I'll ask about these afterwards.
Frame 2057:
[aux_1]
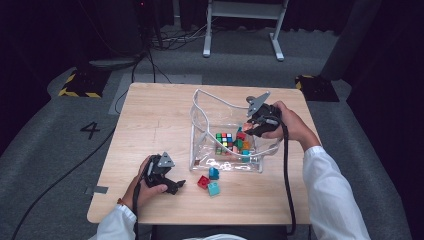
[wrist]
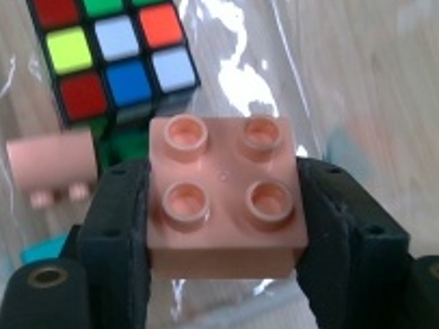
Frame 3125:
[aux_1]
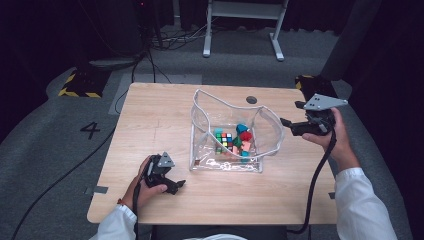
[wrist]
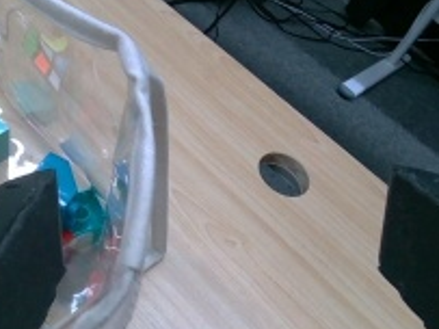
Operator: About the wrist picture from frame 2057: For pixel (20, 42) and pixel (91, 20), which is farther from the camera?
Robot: pixel (20, 42)
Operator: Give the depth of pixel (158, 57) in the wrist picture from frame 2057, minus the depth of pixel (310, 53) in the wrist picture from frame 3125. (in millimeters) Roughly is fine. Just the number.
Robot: -1654
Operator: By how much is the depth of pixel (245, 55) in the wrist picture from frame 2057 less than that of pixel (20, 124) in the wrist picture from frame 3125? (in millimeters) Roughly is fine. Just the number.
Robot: 106
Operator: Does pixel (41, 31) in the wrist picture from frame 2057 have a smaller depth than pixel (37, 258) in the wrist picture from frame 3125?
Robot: No.
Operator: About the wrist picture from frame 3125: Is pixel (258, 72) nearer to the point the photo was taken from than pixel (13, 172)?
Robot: No.
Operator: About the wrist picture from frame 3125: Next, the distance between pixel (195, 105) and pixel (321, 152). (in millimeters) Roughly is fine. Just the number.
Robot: 131
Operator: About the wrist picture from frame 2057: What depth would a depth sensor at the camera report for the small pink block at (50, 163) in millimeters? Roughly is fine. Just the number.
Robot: 177
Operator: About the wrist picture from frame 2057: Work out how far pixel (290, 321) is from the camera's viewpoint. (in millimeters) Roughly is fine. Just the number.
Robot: 244
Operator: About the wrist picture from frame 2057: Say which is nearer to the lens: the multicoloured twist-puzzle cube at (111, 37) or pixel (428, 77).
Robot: multicoloured twist-puzzle cube at (111, 37)
